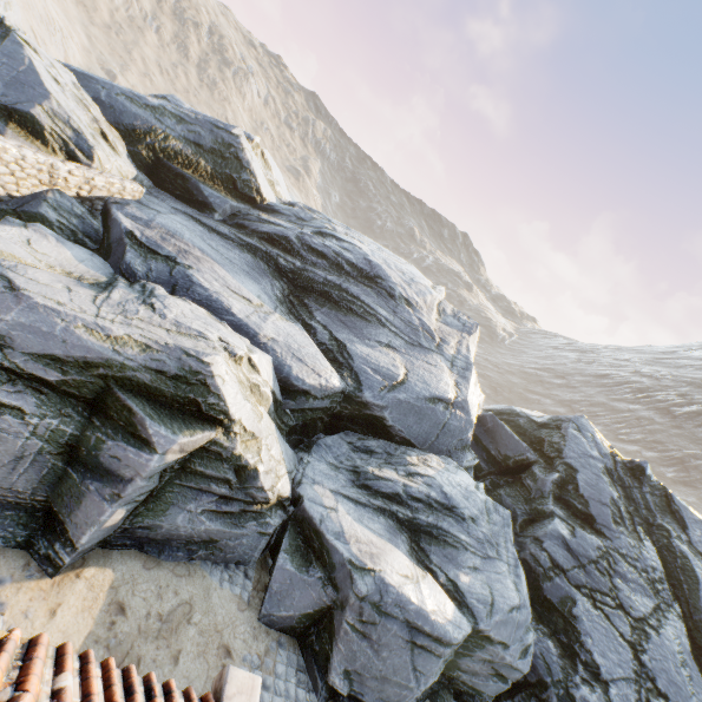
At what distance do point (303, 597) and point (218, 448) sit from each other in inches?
134

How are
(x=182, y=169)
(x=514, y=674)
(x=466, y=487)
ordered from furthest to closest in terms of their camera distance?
(x=182, y=169)
(x=466, y=487)
(x=514, y=674)

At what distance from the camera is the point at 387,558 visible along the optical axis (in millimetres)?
8260

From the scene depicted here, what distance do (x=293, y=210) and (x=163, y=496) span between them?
52.5 feet

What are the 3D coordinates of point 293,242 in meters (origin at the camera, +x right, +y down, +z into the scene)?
(-2.39, -4.50, 15.54)

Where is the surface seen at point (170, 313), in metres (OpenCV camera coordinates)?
(-3.70, -0.78, 7.72)

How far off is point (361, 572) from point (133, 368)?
577 centimetres

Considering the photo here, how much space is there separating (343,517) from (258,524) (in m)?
1.92

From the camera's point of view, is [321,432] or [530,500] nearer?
[321,432]

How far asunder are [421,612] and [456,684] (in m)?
3.61

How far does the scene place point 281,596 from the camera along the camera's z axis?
7.52 metres

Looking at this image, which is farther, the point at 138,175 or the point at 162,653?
the point at 138,175

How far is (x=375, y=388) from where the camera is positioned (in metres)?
11.5

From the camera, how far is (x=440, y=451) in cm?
1298

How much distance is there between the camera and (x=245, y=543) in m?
8.05

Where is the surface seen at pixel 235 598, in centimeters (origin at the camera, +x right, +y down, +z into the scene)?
(-229, 491, 753)

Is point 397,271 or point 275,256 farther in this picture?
point 397,271

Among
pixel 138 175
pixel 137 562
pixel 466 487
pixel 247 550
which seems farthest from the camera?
pixel 138 175

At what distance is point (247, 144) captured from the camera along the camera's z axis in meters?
17.6

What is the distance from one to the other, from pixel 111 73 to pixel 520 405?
103233mm

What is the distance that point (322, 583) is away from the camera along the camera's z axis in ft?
25.0

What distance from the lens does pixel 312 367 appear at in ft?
34.4

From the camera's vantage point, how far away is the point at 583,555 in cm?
1194
